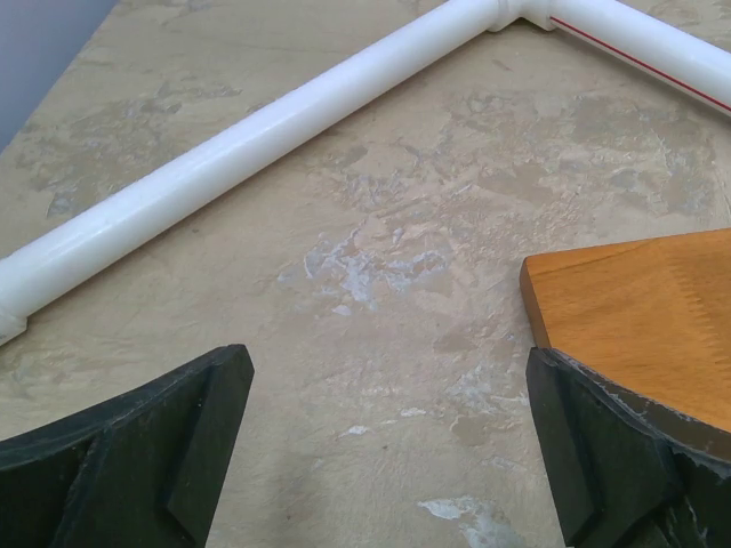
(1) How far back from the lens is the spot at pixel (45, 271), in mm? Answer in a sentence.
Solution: The spot at pixel (45, 271) has a depth from the camera of 220 mm.
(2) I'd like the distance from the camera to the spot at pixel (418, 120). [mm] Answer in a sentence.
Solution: The spot at pixel (418, 120) appears at a camera distance of 281 mm.
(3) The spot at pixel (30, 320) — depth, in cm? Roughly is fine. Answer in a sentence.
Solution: The estimated depth of the spot at pixel (30, 320) from the camera is 23 cm.
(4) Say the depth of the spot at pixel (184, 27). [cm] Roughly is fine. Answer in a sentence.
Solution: In this image, the depth of the spot at pixel (184, 27) is roughly 38 cm.
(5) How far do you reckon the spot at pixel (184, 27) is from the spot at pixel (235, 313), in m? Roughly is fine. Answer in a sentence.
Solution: The direct distance between the spot at pixel (184, 27) and the spot at pixel (235, 313) works out to 0.26 m.
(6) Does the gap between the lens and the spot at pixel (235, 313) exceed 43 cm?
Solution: nope
